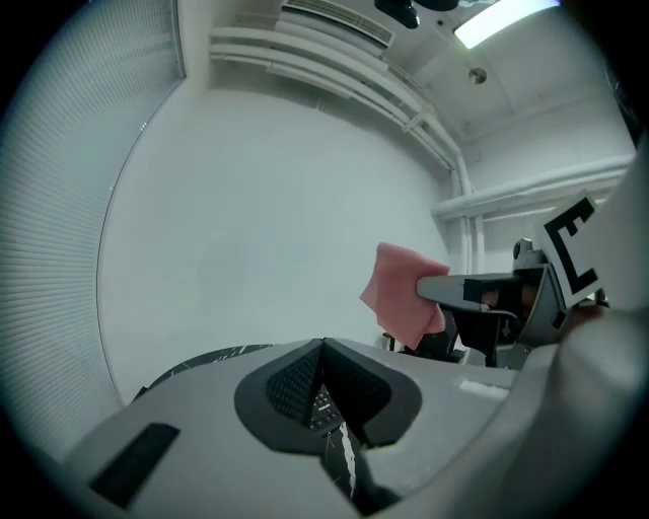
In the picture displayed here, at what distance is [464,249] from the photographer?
5.093ft

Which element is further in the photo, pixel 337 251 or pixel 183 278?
pixel 337 251

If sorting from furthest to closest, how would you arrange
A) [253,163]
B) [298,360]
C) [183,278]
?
[253,163] → [183,278] → [298,360]

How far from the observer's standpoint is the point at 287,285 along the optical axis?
3.100ft

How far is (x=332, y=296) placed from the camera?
42.07 inches

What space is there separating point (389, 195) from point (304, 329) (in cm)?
142.3

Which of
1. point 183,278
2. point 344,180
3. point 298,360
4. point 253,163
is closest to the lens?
point 298,360

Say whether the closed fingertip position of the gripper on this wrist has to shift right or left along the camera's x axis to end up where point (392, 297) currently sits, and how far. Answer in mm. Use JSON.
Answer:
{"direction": "right", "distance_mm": 82}

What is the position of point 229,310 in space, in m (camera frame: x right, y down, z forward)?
(-0.550, 0.296, 0.787)

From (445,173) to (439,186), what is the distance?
0.713ft

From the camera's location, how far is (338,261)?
1.106 metres

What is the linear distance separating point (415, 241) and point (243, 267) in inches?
63.89

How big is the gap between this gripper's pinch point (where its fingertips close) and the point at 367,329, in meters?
1.246

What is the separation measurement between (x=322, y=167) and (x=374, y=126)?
104.0 cm

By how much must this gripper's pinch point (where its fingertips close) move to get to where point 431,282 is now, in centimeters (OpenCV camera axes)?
(10.6, -3.0, 3.2)

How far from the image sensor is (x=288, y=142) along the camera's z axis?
0.981 metres

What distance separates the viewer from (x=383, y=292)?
19.7 centimetres

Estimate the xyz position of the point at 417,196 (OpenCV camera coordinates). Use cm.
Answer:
(111.3, -76.5, 158.4)

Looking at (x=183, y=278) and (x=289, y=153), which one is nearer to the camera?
(x=183, y=278)

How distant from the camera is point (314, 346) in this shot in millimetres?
96

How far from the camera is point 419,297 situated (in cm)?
15.8

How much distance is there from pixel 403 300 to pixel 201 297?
0.981 m

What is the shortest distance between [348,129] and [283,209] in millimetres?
1113

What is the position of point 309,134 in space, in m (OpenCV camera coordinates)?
(-0.117, -1.046, 1.056)

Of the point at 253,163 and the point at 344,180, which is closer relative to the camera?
the point at 253,163

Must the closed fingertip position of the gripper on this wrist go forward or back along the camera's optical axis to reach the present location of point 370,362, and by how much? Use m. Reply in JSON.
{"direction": "back", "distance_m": 0.042}

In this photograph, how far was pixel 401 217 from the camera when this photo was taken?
142.9cm
